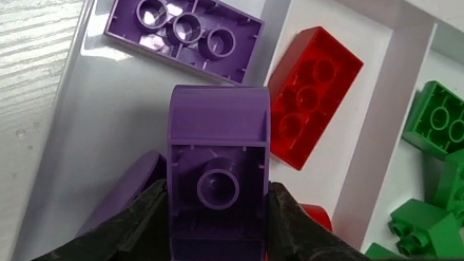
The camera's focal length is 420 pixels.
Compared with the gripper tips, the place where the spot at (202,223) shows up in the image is lower.
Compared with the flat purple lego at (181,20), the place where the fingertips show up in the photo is lower.
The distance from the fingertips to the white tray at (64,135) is 83 millimeters.
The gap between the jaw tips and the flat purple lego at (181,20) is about 79 millimeters.
